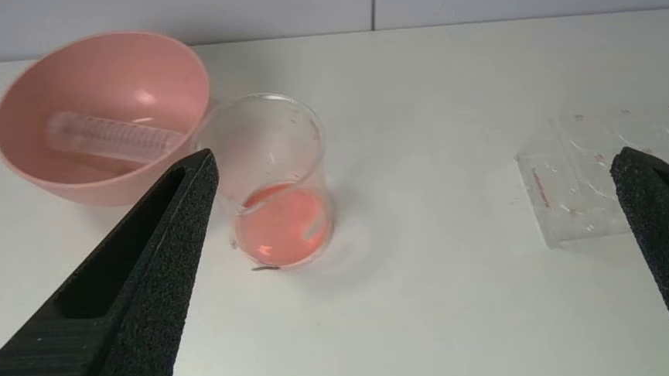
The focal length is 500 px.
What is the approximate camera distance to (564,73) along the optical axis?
46.6cm

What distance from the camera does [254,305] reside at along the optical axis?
0.368 metres

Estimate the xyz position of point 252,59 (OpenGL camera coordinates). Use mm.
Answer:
(-79, 127, -497)

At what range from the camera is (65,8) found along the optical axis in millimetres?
463

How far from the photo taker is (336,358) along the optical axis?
34.4 cm

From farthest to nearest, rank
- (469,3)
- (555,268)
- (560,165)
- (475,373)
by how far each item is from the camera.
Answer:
(469,3)
(560,165)
(555,268)
(475,373)

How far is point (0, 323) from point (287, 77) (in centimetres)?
29.8

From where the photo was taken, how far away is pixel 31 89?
1.306 feet

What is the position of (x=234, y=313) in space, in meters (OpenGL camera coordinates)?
(-0.070, -0.090, -0.367)

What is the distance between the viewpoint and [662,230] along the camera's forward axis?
9.3 centimetres

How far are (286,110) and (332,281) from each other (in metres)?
0.131

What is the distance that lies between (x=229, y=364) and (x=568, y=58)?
414 mm

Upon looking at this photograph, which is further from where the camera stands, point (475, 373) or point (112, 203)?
point (112, 203)

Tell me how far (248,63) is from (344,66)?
0.094 meters

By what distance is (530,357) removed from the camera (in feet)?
1.097

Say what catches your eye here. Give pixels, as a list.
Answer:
- beaker (274, 191)
- emptied clear tube (113, 137)

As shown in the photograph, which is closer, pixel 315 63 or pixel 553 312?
pixel 553 312

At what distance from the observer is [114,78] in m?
0.432
